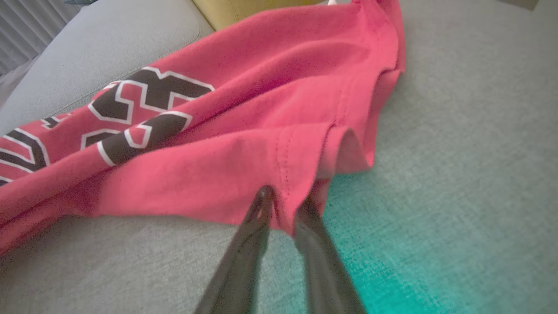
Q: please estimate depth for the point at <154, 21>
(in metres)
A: 0.500 m
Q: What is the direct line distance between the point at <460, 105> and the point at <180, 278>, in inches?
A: 7.4 in
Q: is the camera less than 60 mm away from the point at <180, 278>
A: no
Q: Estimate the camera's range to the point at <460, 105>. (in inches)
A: 5.1 in
